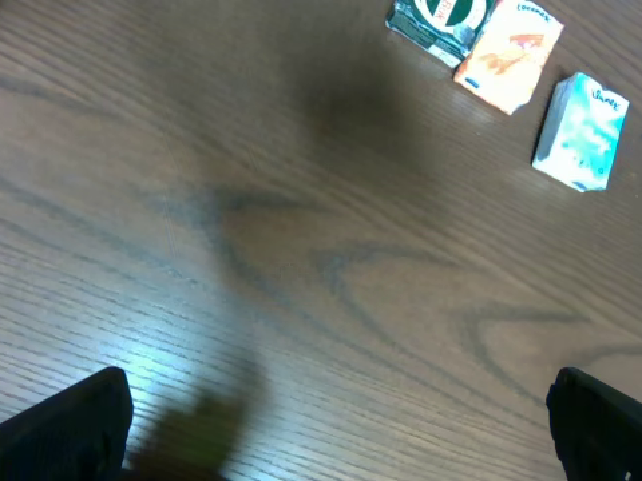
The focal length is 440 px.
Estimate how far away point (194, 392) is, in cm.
26.0
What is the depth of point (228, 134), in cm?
27.4
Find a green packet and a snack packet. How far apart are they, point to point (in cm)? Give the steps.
Green packet: pixel (438, 22), depth ≈ 29.0 cm
Snack packet: pixel (500, 68), depth ≈ 30.1 cm
Gap in the image plane ≈ 5.4 cm
Depth gap = 30.1 - 29.0 = 1.1 cm
Straight-line distance = √(gap in the image plane² + depth gap²) = √(5.4² + 1.1²) = 5.5 cm
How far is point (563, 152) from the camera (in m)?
0.307
